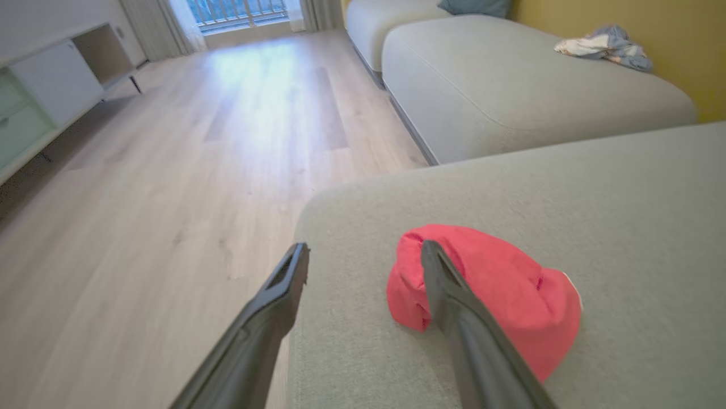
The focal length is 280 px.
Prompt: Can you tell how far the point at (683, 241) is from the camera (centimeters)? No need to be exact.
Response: 31 cm.

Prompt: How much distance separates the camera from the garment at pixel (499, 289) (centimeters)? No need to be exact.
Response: 20 cm.

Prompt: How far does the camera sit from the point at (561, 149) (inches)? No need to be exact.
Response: 19 in.

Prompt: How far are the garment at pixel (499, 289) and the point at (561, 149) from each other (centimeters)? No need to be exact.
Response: 41 cm.

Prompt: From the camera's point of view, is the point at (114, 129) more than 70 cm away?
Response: Yes.

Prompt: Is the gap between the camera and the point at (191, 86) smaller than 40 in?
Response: No.

